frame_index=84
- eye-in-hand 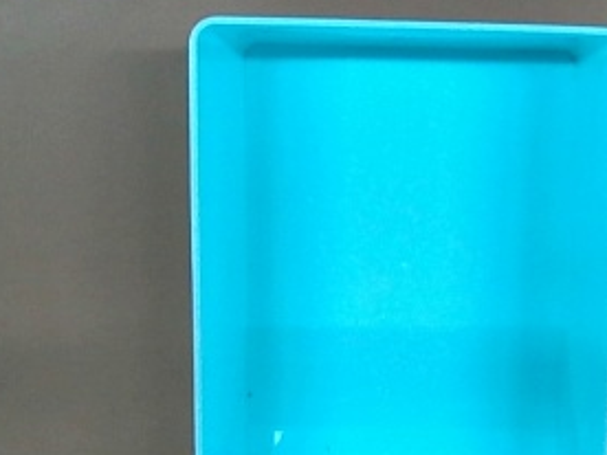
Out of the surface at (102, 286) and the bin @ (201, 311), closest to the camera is the bin @ (201, 311).
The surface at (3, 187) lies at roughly 23.4 inches from the camera.
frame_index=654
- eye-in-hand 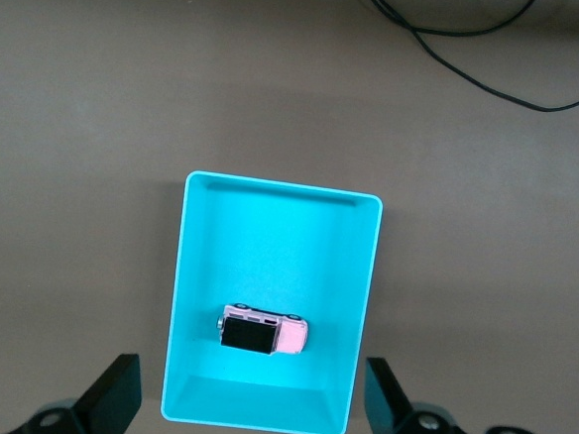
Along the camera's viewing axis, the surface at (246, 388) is 21.8 inches out.
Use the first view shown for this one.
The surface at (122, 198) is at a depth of 23.1 inches.
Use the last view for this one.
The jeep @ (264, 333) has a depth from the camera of 20.5 inches.
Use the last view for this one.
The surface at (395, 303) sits 22.7 inches from the camera.
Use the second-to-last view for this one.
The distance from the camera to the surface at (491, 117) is 21.4 inches.
